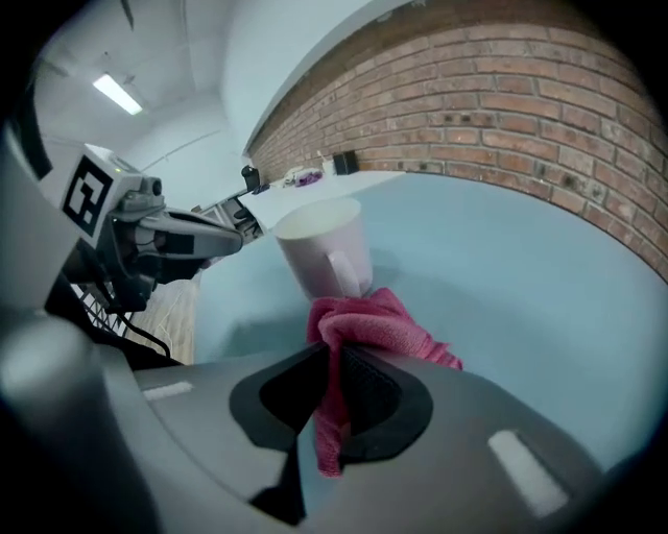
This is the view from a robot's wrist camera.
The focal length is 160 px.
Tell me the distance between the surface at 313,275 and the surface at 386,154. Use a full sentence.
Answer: The real-world distance between the surface at 313,275 and the surface at 386,154 is approximately 70.9 cm.
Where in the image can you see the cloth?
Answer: 371,319
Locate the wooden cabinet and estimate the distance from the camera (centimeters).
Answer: I can't tell, because I don't see any wooden cabinet.
